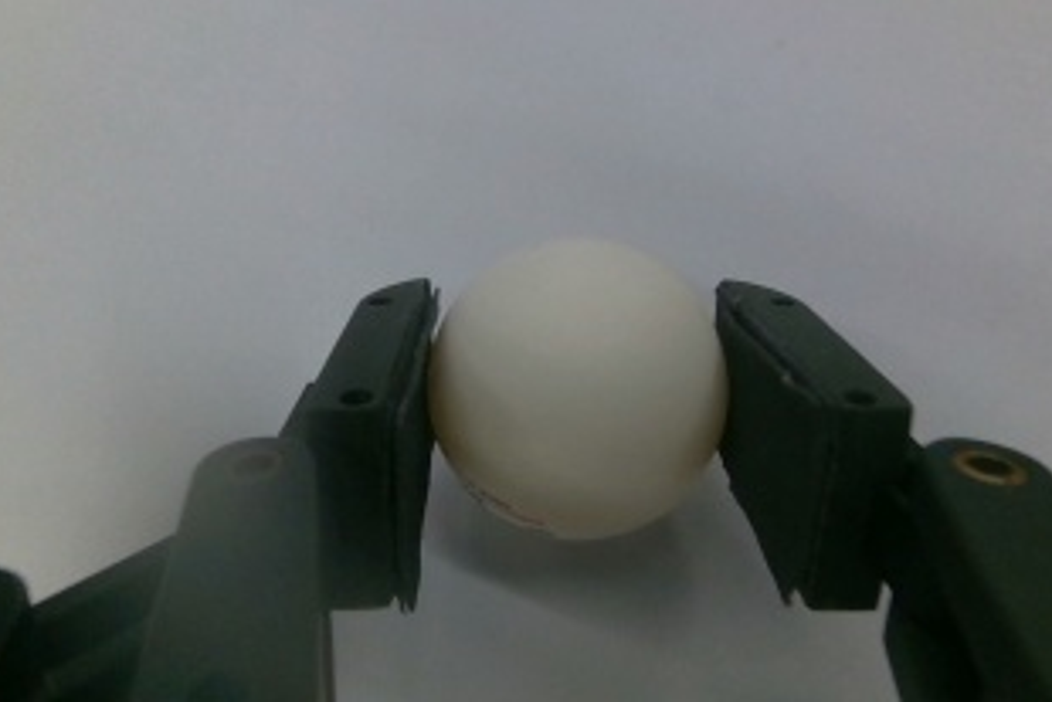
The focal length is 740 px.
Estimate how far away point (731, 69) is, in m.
0.170
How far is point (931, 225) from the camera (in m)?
0.144
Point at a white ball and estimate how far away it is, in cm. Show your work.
Location: (575, 364)
Edge pixels: (578, 242), (578, 537)
Size in pixels = 537 - 242 = 295 px
Physical size ≈ 3.2 cm
Depth = focal length * physical size / size in pixels = 740 * 3.2 / 295 = 8.0 cm
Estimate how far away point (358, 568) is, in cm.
7.5
